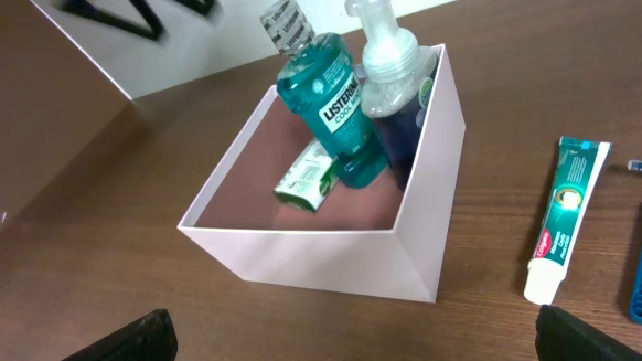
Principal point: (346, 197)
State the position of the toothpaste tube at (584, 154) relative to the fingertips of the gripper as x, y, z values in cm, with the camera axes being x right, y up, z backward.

(18.2, 6.8, -17.7)

